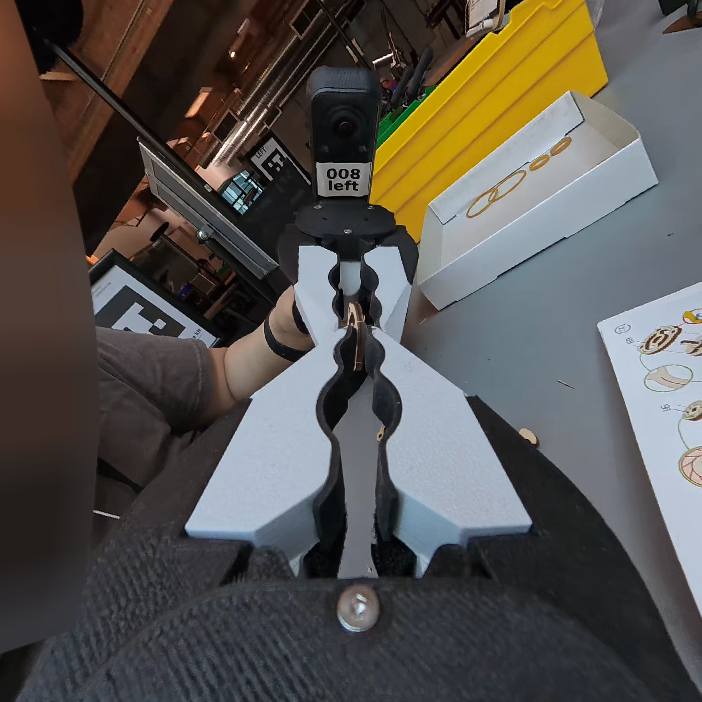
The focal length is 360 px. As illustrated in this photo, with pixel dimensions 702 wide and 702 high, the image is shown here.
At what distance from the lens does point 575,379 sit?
0.17 m

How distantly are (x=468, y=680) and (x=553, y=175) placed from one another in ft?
1.26

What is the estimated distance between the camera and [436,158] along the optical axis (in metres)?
0.41

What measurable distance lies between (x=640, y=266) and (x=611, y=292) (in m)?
0.02

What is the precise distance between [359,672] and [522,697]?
0.02 meters

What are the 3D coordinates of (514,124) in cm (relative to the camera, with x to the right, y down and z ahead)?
(17.7, -24.5, 38.5)

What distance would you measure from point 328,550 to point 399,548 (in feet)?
0.18

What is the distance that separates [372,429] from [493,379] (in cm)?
10.2

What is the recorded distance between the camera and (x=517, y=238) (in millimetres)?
259

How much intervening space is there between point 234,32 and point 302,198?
4.61 m

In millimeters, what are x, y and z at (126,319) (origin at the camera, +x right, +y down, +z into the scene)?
(-491, -68, 807)

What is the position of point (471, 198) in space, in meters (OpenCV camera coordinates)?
(0.142, -0.179, 0.417)

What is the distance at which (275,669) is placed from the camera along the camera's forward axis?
4.4 centimetres

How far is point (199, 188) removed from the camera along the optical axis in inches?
26.84

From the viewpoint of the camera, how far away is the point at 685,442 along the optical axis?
0.11 m

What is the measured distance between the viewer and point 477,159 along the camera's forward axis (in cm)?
40.8

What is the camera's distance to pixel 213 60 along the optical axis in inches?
180.01

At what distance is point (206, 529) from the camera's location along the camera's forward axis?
65 mm
